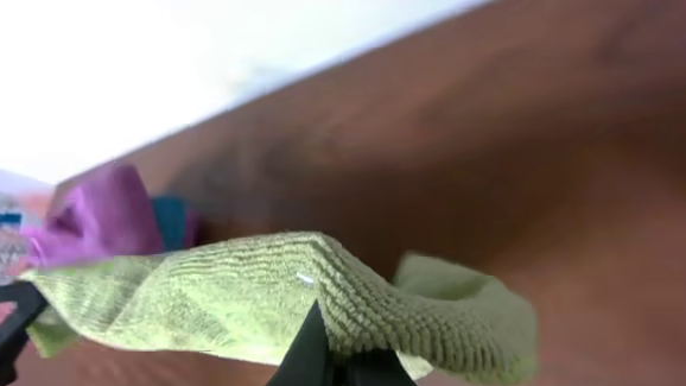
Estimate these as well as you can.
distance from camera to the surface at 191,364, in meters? It's 0.413 meters away.
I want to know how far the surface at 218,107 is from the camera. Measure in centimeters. It's 55.3 centimeters away.
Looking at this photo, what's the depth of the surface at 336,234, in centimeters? I'd say 35.6 centimeters.
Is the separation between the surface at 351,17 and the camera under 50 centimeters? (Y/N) Y
